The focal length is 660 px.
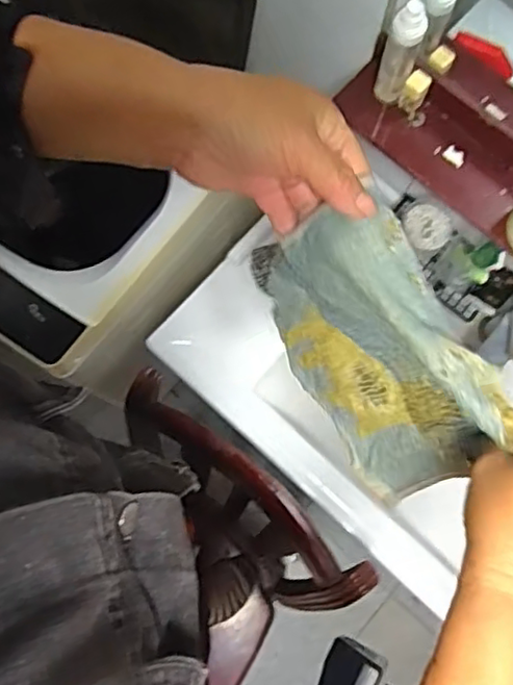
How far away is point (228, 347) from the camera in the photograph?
1.083 metres

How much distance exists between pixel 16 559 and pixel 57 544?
0.022m

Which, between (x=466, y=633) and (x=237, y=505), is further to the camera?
(x=237, y=505)

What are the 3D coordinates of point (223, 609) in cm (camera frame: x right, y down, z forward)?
(-6.6, 53.0, 135.1)

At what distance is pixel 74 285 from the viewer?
3.524 ft

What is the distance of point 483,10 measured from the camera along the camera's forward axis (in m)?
1.211

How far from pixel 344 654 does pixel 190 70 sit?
0.317 meters

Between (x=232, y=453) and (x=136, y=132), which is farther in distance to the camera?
(x=232, y=453)

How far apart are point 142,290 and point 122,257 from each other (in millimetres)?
64

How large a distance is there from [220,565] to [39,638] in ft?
3.872

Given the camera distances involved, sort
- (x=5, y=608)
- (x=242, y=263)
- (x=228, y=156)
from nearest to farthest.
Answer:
(x=5, y=608), (x=228, y=156), (x=242, y=263)

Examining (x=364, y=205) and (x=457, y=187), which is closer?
(x=364, y=205)

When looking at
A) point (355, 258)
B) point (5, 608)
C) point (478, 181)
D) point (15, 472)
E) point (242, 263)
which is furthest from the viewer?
point (242, 263)

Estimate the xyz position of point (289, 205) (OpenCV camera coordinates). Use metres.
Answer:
(0.020, -0.083, 0.397)

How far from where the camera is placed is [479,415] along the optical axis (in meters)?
0.381

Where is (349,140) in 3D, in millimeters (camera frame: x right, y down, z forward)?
(50, -109, 353)

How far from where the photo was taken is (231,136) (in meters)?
0.326

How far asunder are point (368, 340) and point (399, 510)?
70.2 centimetres

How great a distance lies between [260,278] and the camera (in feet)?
3.527

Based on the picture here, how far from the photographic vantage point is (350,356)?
19.31 inches

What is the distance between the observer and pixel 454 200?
82.8 centimetres

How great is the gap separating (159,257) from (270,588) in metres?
0.708

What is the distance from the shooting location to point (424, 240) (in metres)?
0.964
